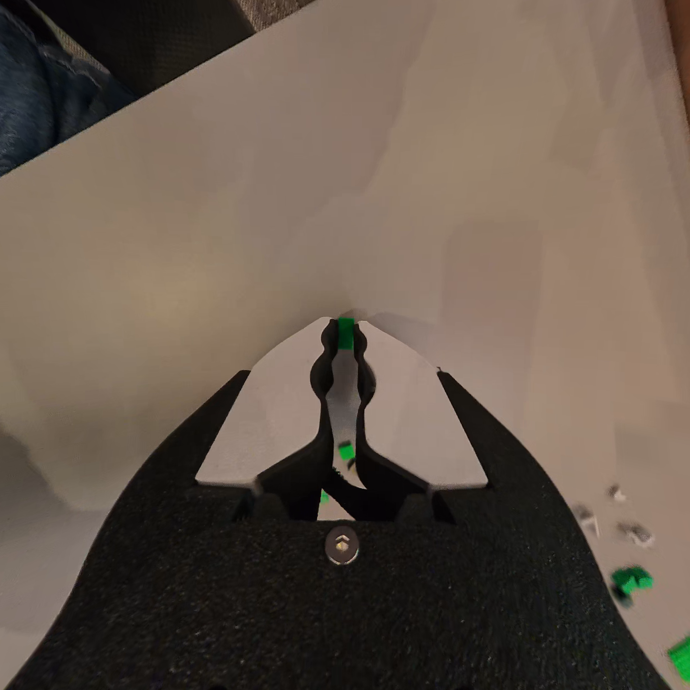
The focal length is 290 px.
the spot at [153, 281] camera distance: 6 inches
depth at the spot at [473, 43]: 5 inches
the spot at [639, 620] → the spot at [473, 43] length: 15 inches
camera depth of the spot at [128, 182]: 6 inches
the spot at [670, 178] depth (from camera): 6 inches
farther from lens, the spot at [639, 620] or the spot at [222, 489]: the spot at [639, 620]
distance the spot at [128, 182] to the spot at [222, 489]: 6 inches
